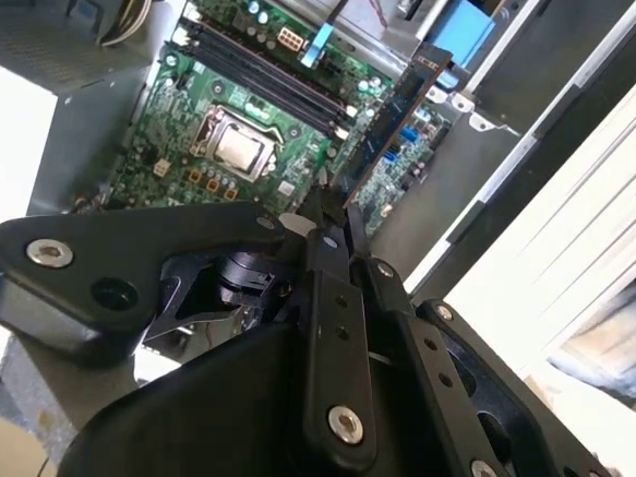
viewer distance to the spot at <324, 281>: 9.7 cm.
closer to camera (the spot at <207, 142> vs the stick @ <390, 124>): The stick @ <390, 124>.
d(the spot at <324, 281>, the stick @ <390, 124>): 7.5 cm.
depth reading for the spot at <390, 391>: 8.4 cm.
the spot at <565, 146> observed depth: 23.4 cm.
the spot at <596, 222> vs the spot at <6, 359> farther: The spot at <596, 222>.
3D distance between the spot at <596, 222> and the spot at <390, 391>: 46.0 cm.
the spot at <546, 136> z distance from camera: 23.5 cm.
